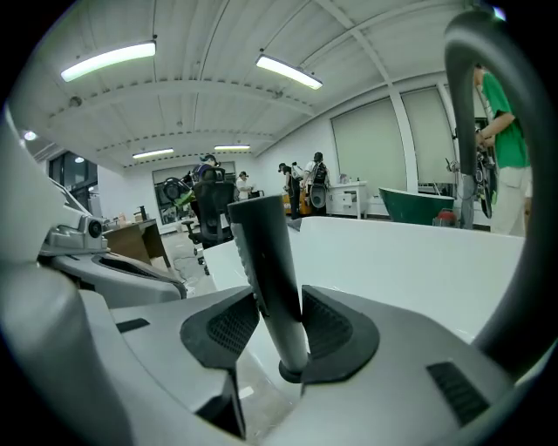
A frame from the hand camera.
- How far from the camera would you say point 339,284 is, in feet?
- 2.1 ft
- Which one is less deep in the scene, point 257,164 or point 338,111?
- Point 338,111
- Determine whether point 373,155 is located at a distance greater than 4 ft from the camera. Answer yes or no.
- Yes
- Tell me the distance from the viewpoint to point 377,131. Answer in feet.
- 6.9 ft
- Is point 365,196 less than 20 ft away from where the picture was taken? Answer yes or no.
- Yes
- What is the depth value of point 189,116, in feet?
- 7.1 ft
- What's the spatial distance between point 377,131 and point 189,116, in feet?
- 13.7 ft
